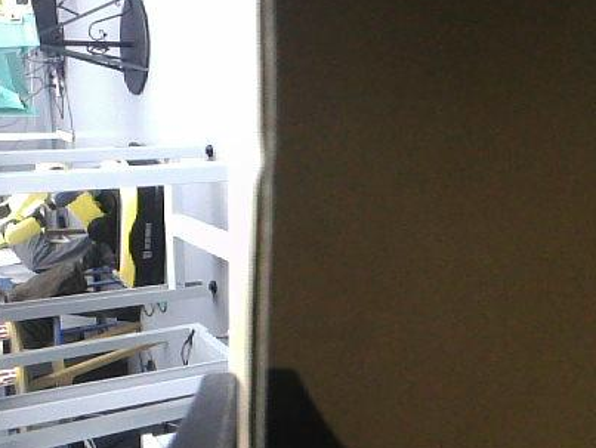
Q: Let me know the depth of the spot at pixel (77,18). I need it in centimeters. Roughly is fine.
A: 371
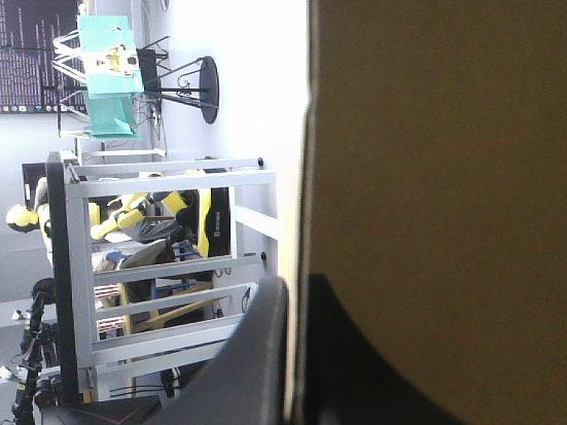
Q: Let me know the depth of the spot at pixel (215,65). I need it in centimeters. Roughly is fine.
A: 311
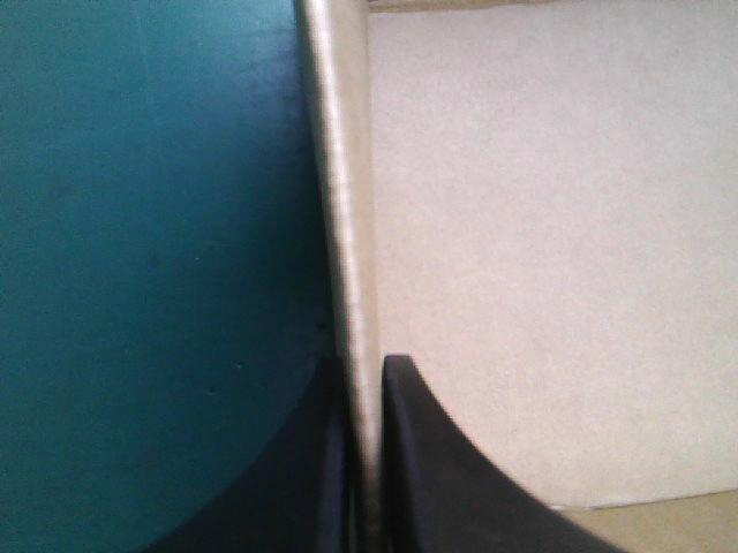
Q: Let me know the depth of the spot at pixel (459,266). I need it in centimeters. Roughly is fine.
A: 18
